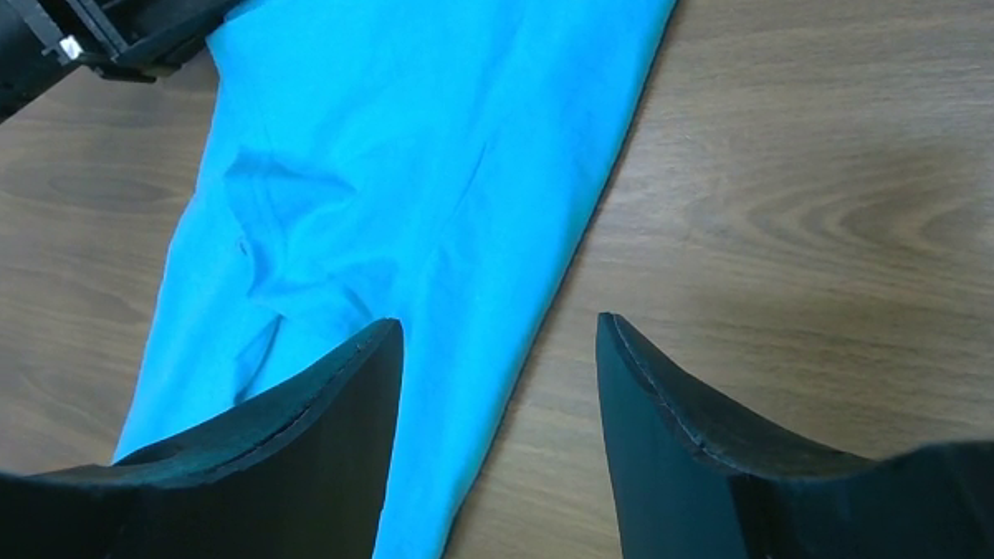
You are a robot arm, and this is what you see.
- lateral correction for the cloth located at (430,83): Left
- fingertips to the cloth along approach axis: 146 mm
